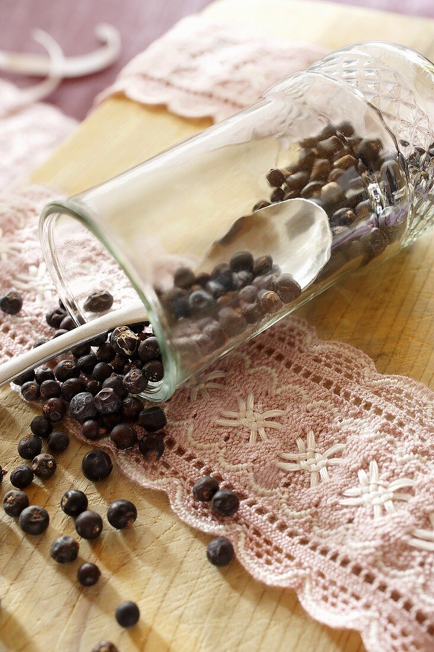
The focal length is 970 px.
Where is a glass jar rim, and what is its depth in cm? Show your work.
Position in the image: (125, 267)
Endpoints: (47, 204), (174, 389)
Apparent span = sqrt((174 - 47)**2 + (389 - 204)**2) = 224 px
True span ~ 6.0 cm
Depth = focal length * true span / apparent span = 970 * 6.0 / 224 = 26.0 cm
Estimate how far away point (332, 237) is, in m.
0.289
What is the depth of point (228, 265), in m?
0.268
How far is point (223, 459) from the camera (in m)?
0.282
